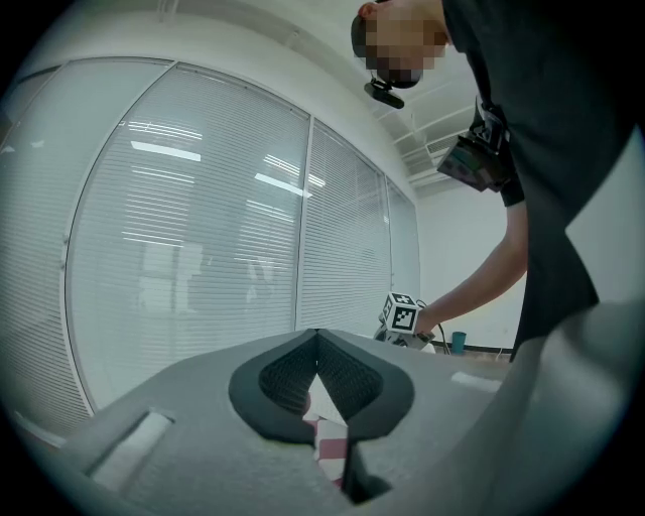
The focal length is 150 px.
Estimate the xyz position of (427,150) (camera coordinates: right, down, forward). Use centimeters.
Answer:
(156.3, -157.3, 170.8)

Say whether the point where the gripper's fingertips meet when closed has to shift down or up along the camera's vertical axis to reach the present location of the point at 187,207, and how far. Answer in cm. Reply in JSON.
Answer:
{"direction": "up", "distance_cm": 26.3}

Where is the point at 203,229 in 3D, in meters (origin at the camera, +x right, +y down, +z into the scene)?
(-0.502, -0.117, 0.542)

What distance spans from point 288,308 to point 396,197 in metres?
1.965

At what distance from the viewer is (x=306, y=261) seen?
868 mm

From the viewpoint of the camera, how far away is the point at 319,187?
0.987m

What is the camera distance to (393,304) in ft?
1.074

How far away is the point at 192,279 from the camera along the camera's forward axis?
0.503m

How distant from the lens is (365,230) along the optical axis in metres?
1.279

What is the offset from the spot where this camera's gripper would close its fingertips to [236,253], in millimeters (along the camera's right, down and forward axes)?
(-393, -69, 522)

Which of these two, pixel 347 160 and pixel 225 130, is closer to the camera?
pixel 225 130

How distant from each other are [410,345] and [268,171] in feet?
3.212

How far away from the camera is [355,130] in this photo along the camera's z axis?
1.393m

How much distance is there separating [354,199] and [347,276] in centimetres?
65.8

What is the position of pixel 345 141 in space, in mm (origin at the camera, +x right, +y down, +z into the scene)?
(221, -1102, 1241)

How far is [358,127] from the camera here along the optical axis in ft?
4.769

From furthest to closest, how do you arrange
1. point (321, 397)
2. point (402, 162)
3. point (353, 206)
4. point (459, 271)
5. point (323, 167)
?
point (402, 162) > point (459, 271) > point (353, 206) > point (323, 167) > point (321, 397)

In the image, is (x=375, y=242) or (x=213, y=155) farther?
(x=375, y=242)

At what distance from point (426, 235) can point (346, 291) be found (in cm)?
216.0

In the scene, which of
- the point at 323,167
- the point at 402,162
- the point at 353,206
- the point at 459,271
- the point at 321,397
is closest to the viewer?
the point at 321,397

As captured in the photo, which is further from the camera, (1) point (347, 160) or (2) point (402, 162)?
(2) point (402, 162)

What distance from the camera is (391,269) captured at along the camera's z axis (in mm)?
1539

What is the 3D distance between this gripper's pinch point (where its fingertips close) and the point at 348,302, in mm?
1005

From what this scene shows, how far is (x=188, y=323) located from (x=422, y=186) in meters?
3.550

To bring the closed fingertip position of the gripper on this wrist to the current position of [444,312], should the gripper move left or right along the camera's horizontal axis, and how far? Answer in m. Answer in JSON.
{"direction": "right", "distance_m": 0.283}

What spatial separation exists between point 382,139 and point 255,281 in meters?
2.539

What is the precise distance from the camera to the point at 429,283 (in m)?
2.174
